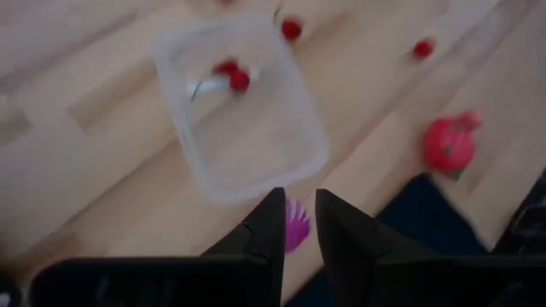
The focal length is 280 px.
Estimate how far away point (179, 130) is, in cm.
28.6
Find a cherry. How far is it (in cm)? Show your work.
Pixel: (423, 49)
Opposite edges: (418, 59), (429, 38)
Size in the image = √((429 - 418)² + (59 - 38)²) = 24 px
Physical size ≈ 3.0 cm
Depth = focal length · physical size / size in the image = 280 · 3.0 / 24 = 35.0 cm
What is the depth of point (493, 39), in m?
0.418
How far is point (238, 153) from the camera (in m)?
0.292
